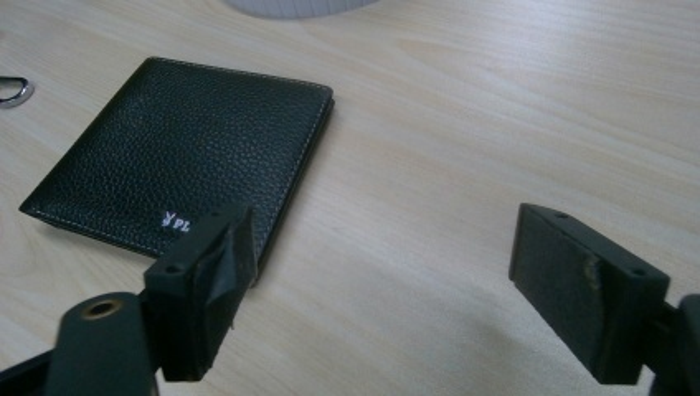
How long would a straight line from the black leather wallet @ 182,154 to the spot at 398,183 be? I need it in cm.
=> 10.1
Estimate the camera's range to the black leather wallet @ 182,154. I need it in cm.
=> 16.7
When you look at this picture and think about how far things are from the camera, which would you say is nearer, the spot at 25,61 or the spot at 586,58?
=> spot at 586,58
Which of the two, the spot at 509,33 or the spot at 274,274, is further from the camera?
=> spot at 509,33
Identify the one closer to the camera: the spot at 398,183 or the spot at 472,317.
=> spot at 472,317
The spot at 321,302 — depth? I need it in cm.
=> 13.6
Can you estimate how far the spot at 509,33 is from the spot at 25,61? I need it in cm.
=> 31.4
